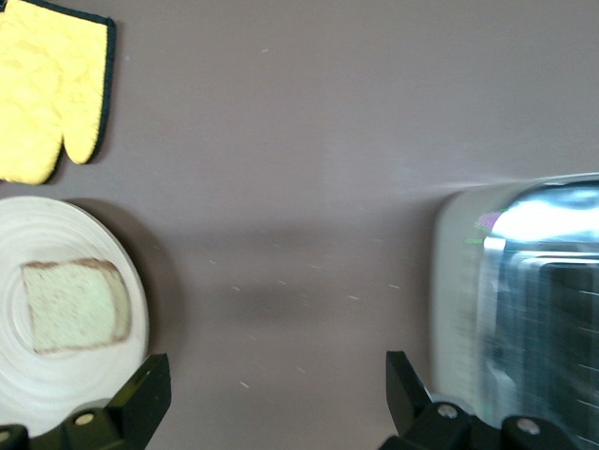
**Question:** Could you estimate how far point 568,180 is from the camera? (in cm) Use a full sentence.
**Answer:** The z-distance from the camera to point 568,180 is 22.1 centimetres.

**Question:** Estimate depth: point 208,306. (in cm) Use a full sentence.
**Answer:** From the lens, point 208,306 is about 45.6 centimetres away.

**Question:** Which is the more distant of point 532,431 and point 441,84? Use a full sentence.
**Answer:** Comparing point 441,84 and point 532,431, the more distant object is point 441,84.

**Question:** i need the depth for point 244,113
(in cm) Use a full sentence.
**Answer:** Point 244,113 lies at roughly 43.5 centimetres from the camera.

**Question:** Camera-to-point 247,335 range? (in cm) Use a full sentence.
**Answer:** Point 247,335 is at a depth of 44.8 centimetres.

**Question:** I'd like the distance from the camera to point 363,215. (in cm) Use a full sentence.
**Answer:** The z-distance from the camera to point 363,215 is 41.7 centimetres.

